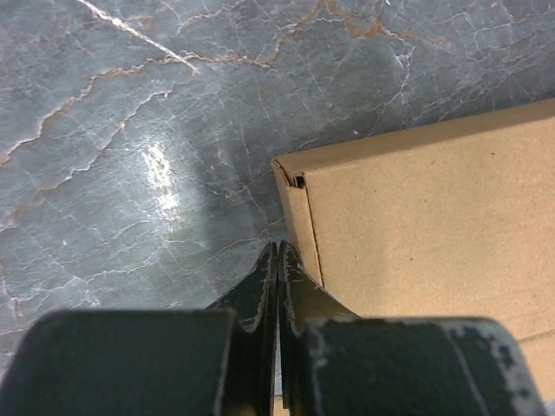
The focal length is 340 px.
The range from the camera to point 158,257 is 16.0cm.
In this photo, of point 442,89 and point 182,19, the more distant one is point 442,89.
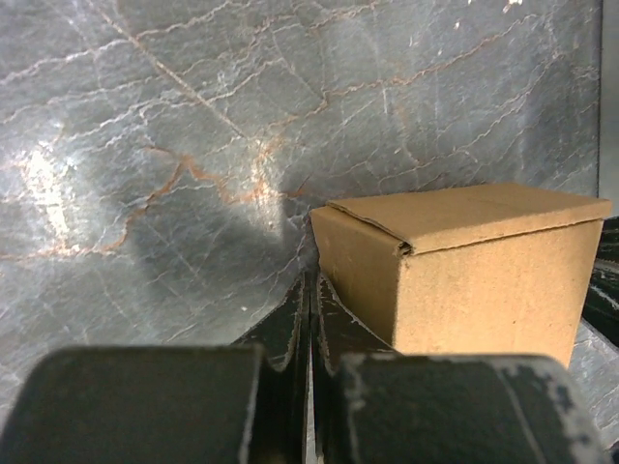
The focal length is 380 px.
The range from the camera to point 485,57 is 15.8cm.
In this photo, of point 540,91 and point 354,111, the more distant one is point 540,91.
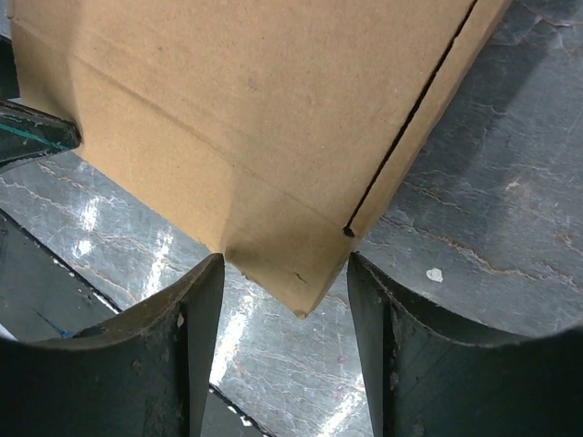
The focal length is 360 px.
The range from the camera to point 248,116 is 11.9cm.
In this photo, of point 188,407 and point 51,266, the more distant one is point 51,266.
